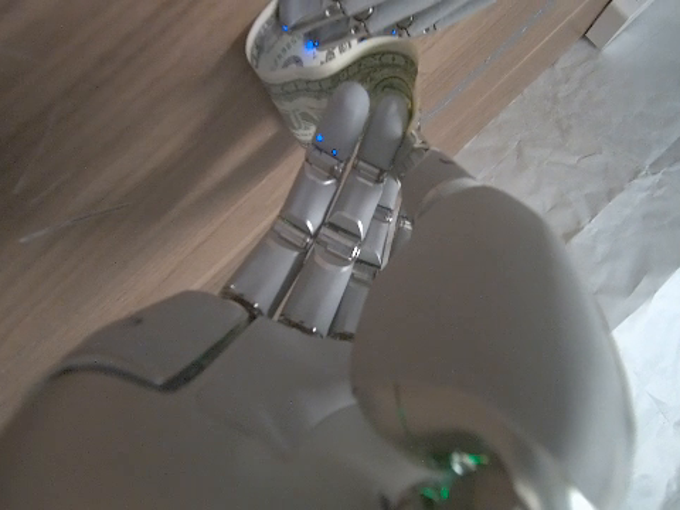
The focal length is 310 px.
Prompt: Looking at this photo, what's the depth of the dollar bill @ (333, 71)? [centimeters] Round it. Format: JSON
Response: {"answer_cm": 13}

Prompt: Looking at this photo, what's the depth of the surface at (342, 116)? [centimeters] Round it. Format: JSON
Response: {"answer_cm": 11}

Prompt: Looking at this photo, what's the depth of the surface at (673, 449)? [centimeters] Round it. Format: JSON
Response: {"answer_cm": 43}

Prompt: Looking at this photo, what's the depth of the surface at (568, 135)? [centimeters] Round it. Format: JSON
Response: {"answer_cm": 52}

